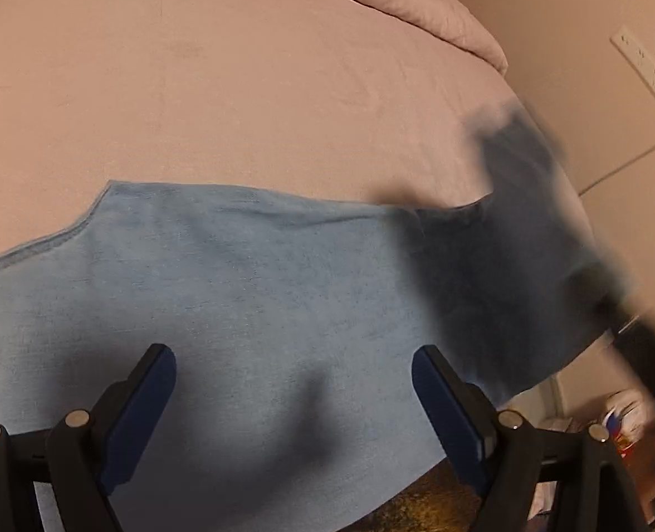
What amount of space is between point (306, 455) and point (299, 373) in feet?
0.16

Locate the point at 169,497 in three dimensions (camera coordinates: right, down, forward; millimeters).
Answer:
(-75, 116, 129)

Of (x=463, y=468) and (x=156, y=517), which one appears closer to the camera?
(x=463, y=468)

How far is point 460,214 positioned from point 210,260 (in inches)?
9.17

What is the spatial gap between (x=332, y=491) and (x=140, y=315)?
0.480 ft

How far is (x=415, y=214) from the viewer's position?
285 millimetres

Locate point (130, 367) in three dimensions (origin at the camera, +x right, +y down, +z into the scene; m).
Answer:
(-0.097, 0.051, 0.145)

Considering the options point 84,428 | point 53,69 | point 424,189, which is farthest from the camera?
point 424,189

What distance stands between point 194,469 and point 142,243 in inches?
4.85

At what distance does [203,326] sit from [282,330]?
47 millimetres

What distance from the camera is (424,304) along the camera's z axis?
10.17 inches

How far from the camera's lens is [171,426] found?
146mm

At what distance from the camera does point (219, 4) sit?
31.4 cm

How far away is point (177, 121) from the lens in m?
0.22

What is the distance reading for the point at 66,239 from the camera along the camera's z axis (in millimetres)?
142

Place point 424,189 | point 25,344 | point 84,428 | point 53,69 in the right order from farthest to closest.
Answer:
point 424,189, point 53,69, point 25,344, point 84,428

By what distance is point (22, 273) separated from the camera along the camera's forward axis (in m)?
0.12

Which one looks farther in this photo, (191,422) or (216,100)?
(216,100)

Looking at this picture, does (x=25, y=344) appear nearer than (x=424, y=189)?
Yes

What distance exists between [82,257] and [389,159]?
0.874ft

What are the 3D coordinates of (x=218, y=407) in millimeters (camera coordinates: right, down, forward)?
(-55, 74, 161)

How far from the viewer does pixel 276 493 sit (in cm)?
15.5

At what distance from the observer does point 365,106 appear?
0.34m
